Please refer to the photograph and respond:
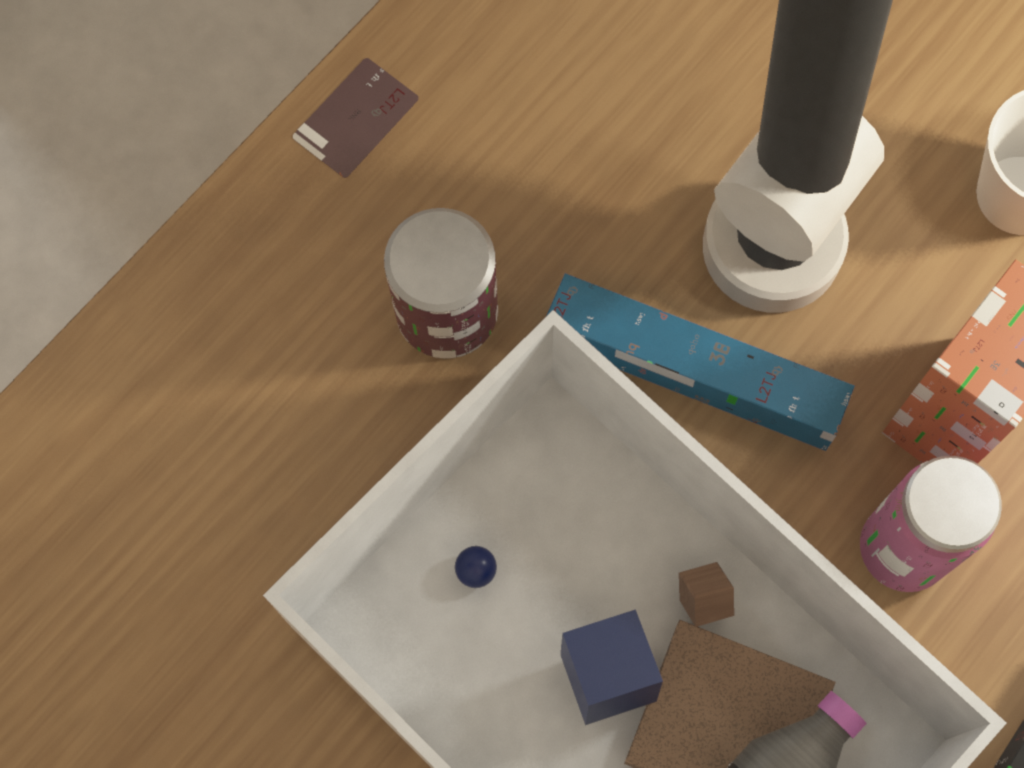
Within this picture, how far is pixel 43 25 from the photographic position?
6.801 ft

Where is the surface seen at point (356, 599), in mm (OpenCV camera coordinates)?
(-107, 148, 1182)

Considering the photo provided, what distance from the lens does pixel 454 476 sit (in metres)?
1.21

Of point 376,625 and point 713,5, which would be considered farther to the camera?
point 713,5

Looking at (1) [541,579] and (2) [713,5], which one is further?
(2) [713,5]

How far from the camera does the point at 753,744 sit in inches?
42.79

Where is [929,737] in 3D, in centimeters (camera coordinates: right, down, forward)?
(28.0, 23.7, 115.1)

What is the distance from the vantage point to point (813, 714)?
1.14m

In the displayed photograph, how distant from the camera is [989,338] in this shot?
1.07m

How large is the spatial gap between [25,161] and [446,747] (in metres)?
1.14

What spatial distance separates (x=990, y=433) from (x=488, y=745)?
0.39 m

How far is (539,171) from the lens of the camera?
4.184ft

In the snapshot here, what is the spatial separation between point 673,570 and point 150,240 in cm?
45.1

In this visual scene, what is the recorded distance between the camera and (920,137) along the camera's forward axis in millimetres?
1280

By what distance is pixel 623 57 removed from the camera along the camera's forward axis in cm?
130.1

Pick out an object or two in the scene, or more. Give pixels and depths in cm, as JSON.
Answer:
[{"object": "ball", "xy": [475, 567], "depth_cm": 115.9}]

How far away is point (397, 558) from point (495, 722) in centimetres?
13.1

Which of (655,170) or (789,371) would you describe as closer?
(789,371)
